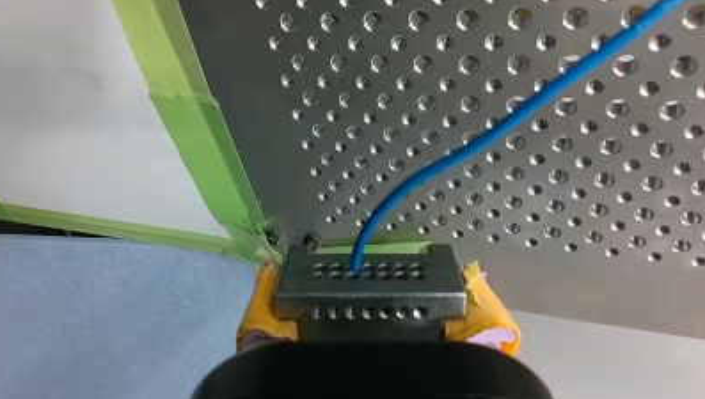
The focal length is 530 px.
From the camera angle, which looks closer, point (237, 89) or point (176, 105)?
point (237, 89)

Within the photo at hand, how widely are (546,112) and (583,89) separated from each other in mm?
19

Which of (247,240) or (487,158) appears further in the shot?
(247,240)

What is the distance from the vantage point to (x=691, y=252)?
10.52 inches

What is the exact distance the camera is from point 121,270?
1.595 feet

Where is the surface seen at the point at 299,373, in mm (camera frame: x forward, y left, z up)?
(88, 9, -29)

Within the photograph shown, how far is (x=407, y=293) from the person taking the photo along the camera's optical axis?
12.1 centimetres

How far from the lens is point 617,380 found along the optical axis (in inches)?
14.98

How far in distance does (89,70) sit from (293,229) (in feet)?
0.511

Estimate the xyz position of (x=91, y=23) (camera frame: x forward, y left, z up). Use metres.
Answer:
(0.288, 0.138, 0.093)

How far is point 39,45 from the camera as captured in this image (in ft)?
1.032

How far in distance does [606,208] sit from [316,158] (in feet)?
0.509

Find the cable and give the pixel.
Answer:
(517,116)

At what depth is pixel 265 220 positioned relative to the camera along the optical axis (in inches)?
14.45

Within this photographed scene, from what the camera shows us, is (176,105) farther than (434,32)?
Yes

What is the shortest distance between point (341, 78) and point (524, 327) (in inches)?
8.66

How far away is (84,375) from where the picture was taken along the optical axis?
0.603m

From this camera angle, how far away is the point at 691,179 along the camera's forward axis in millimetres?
238
